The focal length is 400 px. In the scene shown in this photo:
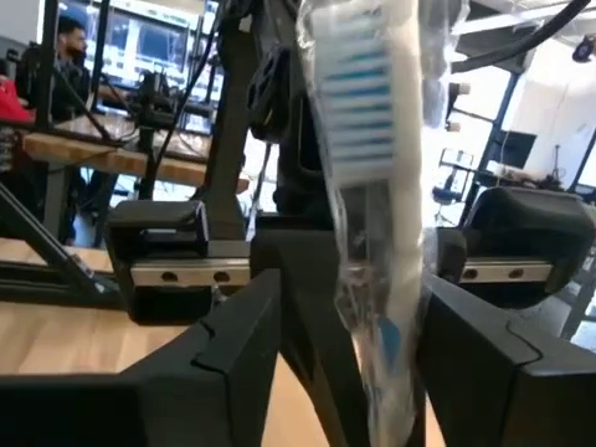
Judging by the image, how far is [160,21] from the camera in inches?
138.01

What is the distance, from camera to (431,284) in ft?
0.300

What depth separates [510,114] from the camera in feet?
15.351

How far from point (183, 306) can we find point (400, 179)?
11.6 cm

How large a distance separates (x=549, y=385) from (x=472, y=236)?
12.1cm

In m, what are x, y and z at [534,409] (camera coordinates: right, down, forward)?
(0.033, 0.026, 0.055)

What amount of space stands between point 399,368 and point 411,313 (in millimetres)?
13

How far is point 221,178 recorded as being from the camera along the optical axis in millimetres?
516

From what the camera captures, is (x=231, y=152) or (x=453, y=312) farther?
(x=231, y=152)

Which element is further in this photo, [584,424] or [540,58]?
[540,58]

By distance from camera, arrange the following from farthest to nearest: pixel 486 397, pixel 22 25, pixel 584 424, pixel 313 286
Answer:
pixel 22 25 > pixel 313 286 > pixel 486 397 > pixel 584 424

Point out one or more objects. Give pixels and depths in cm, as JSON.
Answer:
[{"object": "wrapped toothbrush", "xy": [381, 162], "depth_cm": 8.5}]

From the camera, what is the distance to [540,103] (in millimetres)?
4590

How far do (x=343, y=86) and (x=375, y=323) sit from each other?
2.08 inches

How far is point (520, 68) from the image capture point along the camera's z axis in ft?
15.102

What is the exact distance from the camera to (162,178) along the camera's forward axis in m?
1.447

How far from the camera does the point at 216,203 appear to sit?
20.50 inches

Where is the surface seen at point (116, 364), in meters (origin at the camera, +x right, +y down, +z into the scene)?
(-0.196, 0.152, 0.441)
